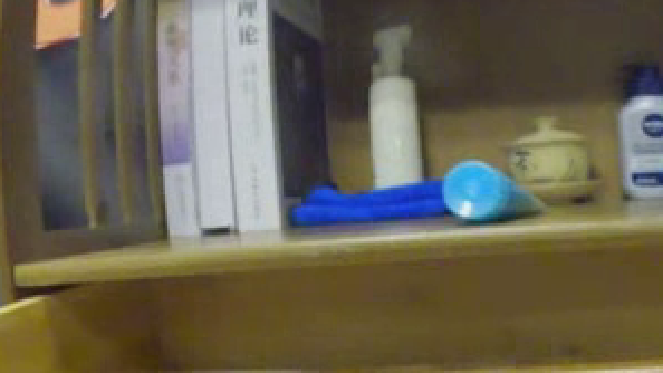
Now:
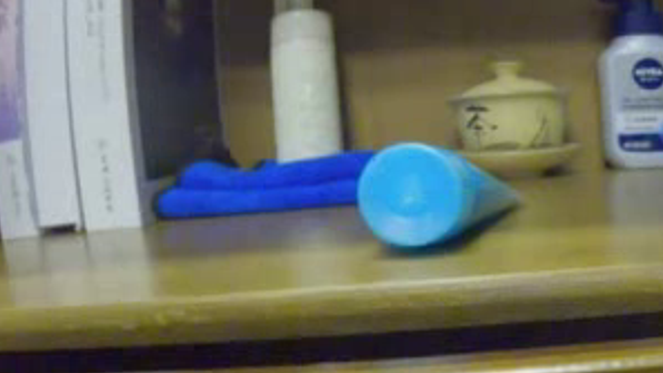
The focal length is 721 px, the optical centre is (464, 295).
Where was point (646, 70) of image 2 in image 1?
[652, 123]
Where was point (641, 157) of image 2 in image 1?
[649, 190]
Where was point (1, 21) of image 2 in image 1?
[174, 75]
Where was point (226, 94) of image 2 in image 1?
[335, 141]
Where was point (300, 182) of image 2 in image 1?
[395, 200]
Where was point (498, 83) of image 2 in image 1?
[539, 134]
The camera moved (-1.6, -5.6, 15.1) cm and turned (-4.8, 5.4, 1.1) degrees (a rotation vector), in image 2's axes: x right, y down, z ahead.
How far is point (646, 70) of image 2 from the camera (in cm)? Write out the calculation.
Match in image 1: (652, 123)
Lens distortion: too large to triangulate
Estimated depth ≈ 44.5 cm
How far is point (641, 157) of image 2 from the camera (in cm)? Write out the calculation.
Match in image 1: (649, 190)
Lens distortion: too large to triangulate
Estimated depth ≈ 46.3 cm
